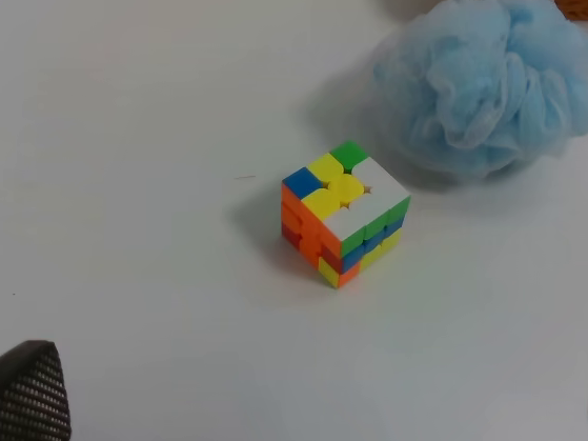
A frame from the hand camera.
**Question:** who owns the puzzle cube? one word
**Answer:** Unknown

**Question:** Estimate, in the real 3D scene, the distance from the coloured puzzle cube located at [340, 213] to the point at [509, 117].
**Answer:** 3.7 in or so.

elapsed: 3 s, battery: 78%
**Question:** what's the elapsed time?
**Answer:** 3 s

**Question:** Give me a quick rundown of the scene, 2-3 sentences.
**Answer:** A scrambled puzzle cube sits on a plain whitish surface, with a fluffy light blue mesh pouf to its upper right. A dark textured piece, probably part of the gripper, pokes in at the lower left. A bit of something orange-brown shows at the top right corner.

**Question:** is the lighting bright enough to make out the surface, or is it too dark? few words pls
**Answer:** Bright enough, surface is clear

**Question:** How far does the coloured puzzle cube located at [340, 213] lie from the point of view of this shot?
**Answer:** The coloured puzzle cube located at [340, 213] sits about 11.2 in away.

